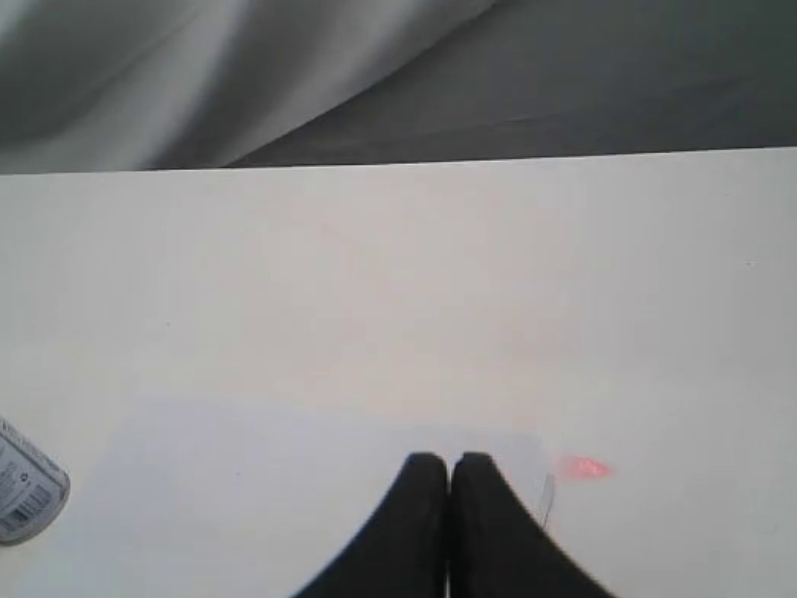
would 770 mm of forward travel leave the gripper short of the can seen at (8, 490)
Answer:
no
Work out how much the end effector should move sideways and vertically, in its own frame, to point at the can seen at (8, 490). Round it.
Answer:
Shift 27 cm to the left and 18 cm down.
